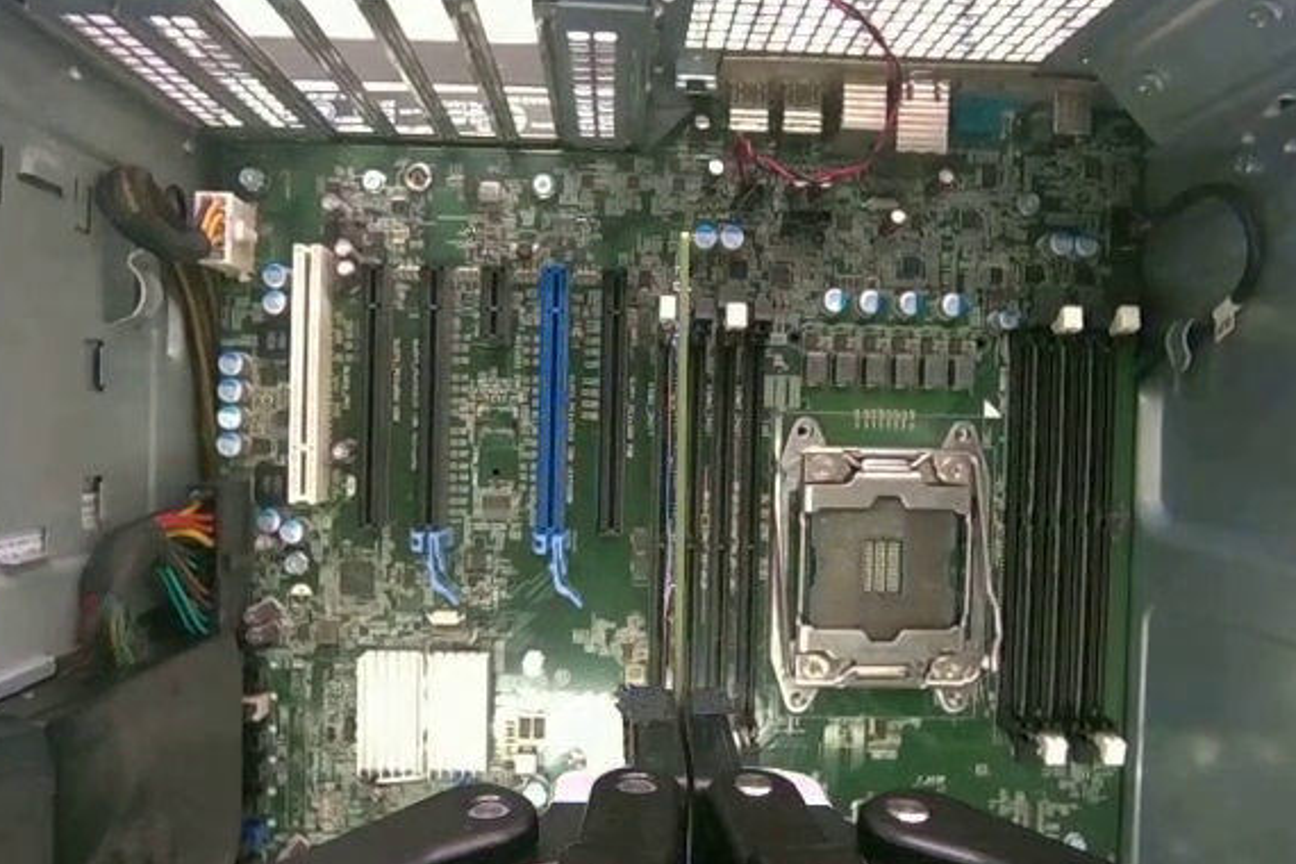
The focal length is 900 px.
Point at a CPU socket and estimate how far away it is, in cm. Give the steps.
Position in the image: (885, 603)
Endpoints: (885, 449), (885, 687)
Size in pixels = 687 - 449 = 238 px
True size ≈ 8.3 cm
Depth = focal length × true size / size in pixels = 900 × 8.3 / 238 = 31.4 cm
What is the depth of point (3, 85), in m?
0.206
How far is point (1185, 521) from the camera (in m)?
0.293
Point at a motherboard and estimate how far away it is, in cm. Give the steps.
Position in the image: (587, 426)
Endpoints: (256, 485), (1129, 482)
Size in pixels = √((1129 - 256)² + (485 - 482)²) = 873 px
True size ≈ 30.4 cm
Depth = focal length × true size / size in pixels = 900 × 30.4 / 873 = 31.3 cm
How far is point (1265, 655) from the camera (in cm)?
25.4
